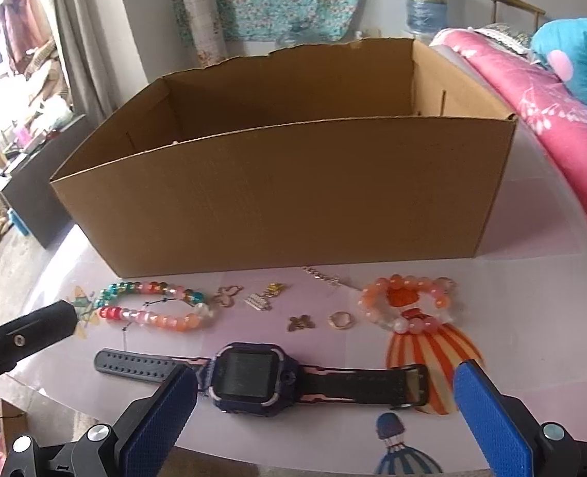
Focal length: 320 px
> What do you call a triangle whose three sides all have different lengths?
A scalene triangle
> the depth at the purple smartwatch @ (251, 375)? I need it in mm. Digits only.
159
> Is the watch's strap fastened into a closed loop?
No, it's laid out flat.
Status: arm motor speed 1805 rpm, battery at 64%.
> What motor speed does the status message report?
1805 rpm
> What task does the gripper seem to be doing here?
Probably picking up accessories to put in the box
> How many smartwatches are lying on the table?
There is one smartwatch on the table.
